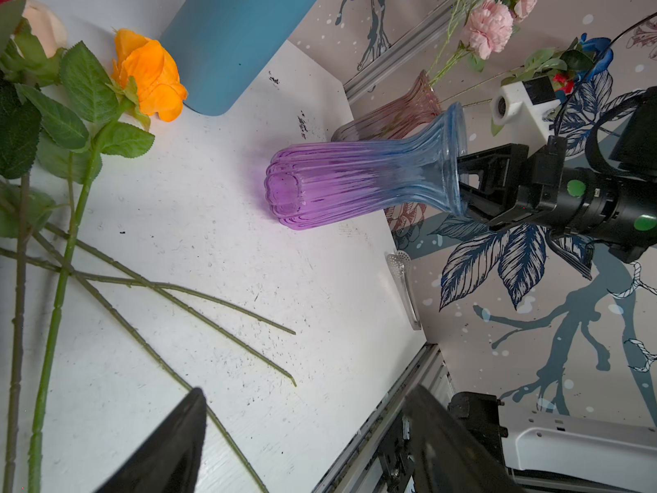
which nearer the spot at pixel [258, 387] or the spot at pixel [346, 111]:
the spot at pixel [258, 387]
point-to-point distance the spot at pixel [416, 326]–the spot at pixel [166, 303]:
22 inches
the spot at pixel [416, 326] distance from lens:
26 inches
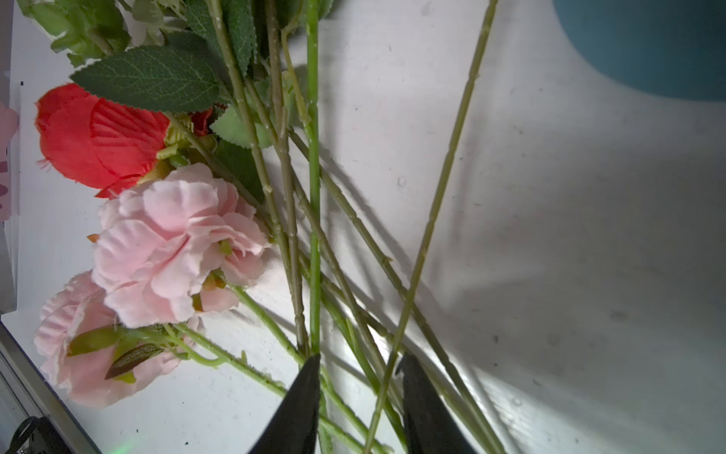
which nearer the spot at pixel [662, 216] or the spot at pixel [482, 423]:
the spot at pixel [662, 216]
point-to-point distance the spot at pixel [488, 330]–the spot at pixel [657, 75]:
4 inches
the spot at pixel [164, 330] distance from lens:
6 inches
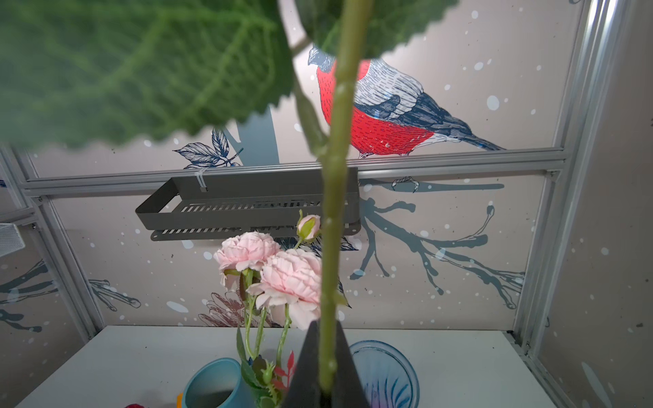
which nearer the spot at pixel [576, 179] or the spot at pixel [333, 242]:
the spot at pixel [333, 242]
point-to-point distance the spot at pixel [576, 179]–the spot at pixel [444, 223]:
9 inches
the spot at pixel [162, 384] distance from lens:
20 inches
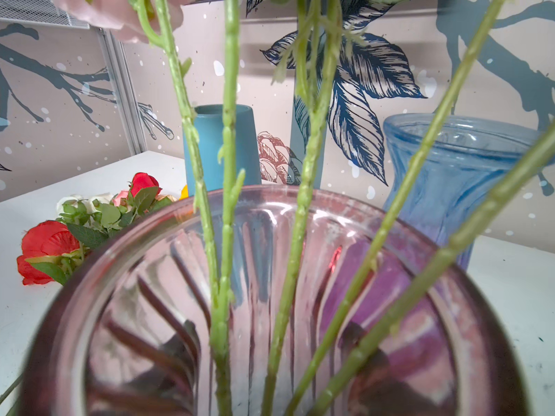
which nearer the spot at pixel [57, 269] or the spot at pixel [48, 124]:
the spot at pixel [57, 269]
point-to-point distance the spot at pixel [57, 269]–the spot at pixel [281, 104]:
19 inches
the spot at pixel [49, 205] distance from lens:
19 inches
